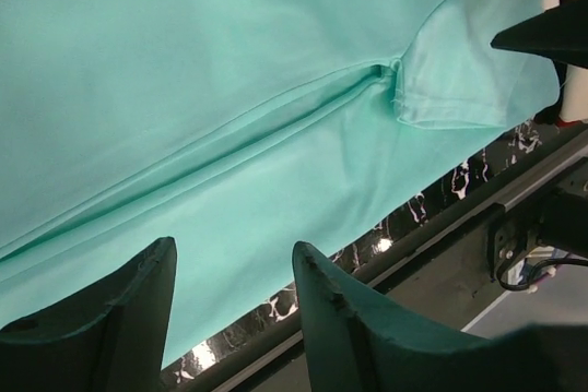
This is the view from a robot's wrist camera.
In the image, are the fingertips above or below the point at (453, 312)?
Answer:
above
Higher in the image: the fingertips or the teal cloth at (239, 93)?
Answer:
the teal cloth at (239, 93)
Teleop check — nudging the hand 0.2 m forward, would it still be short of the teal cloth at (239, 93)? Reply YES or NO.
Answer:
NO
